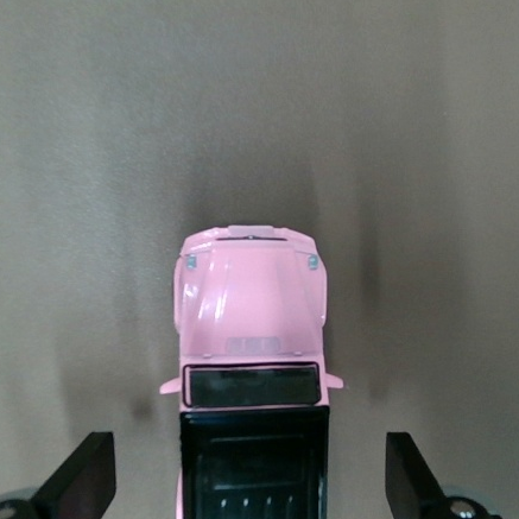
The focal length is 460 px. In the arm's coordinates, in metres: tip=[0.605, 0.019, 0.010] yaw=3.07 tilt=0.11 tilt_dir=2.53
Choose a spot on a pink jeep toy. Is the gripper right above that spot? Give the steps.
Pink jeep toy: pixel (254, 380)
Where the gripper would land: (251, 440)
Gap right in the image ~ 0.002 m
Gap up in the image ~ 0.032 m
Image right, in the arm's axes = (cos(yaw), sin(yaw)) = (cos(3.07), sin(3.07)) = (-0.997, 0.072)
Image up, in the arm's axes = (-sin(yaw), cos(yaw)) = (-0.072, -0.997)
Move = gap right * image right + gap up * image up = 0.002 * (-0.997, 0.072) + 0.032 * (-0.072, -0.997) = (-0.004, -0.032) m
Target = tip + move = (0.605, 0.019) + (-0.004, -0.032) = (0.601, -0.013) m
Length of the move = sqrt((-0.004)**2 + (-0.032)**2) = 0.032 m
Lined up (within 0.02 m)? 0.032 >= 0.02, so no
